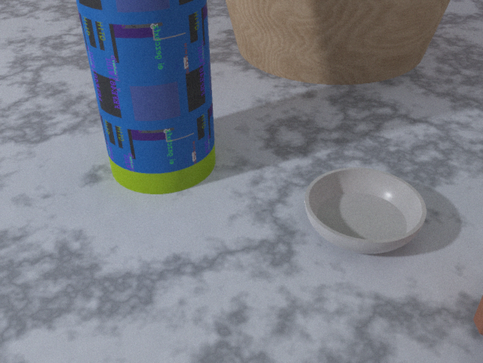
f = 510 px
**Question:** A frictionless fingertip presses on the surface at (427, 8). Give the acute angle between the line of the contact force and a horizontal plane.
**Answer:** about 12 deg

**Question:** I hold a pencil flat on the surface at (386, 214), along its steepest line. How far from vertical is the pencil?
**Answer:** about 90 deg

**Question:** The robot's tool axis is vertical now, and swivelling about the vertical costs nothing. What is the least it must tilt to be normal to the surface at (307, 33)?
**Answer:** about 77 deg

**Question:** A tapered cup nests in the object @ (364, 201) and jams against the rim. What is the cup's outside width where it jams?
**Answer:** about 5.8 centimeters

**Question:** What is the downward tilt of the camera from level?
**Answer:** about 37 deg

